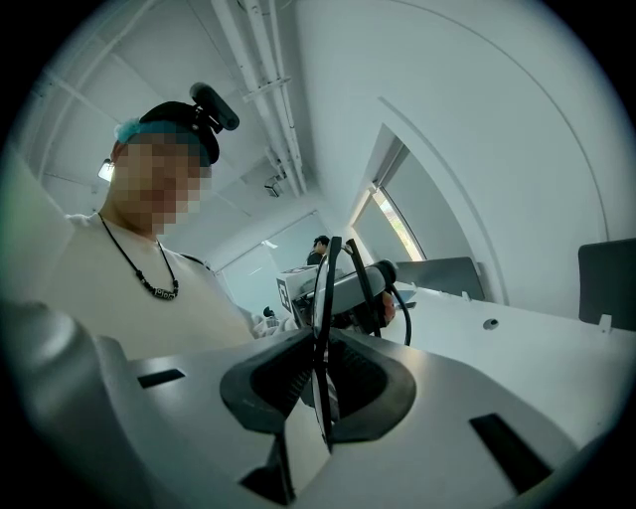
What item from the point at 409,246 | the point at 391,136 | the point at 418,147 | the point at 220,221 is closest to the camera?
the point at 418,147

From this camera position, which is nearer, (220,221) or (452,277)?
(452,277)

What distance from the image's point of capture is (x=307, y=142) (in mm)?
1897

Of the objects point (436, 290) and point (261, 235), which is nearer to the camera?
point (436, 290)

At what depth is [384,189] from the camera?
1.307 metres

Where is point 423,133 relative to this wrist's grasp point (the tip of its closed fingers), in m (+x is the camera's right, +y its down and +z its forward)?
(0.455, -0.577, 0.362)

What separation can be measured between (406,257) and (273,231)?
206.8 centimetres

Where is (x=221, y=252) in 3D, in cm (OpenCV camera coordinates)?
(-180.1, -4.2, 242.7)

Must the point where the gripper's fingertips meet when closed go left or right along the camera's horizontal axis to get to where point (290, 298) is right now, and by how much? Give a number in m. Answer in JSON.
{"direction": "left", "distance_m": 0.038}

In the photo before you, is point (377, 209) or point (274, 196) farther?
point (274, 196)

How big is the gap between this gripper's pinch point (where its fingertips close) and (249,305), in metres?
2.707

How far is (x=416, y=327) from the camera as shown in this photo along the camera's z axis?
67.2 cm

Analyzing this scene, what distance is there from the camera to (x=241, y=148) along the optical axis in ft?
6.054

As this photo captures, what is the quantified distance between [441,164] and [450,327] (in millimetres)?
711

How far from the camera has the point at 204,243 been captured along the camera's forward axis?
7.948 feet

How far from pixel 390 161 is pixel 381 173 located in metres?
0.192

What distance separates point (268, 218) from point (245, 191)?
74.1cm

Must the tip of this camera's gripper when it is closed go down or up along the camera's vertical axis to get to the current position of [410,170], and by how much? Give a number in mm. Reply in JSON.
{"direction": "up", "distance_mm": 642}

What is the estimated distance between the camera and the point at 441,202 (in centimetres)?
77.7

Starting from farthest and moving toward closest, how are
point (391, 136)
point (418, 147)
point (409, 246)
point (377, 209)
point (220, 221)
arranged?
point (220, 221)
point (377, 209)
point (409, 246)
point (391, 136)
point (418, 147)

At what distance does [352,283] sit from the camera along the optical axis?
0.439 ft

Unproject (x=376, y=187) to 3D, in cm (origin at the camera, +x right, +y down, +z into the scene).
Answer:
(53.9, -65.1, 134.1)

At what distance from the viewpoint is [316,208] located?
2.606 m

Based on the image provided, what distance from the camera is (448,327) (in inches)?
20.41

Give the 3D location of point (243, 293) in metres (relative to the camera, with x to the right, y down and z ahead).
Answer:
(-1.329, 0.684, 2.393)

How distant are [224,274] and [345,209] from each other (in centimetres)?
234.8

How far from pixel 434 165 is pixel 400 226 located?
0.906 m
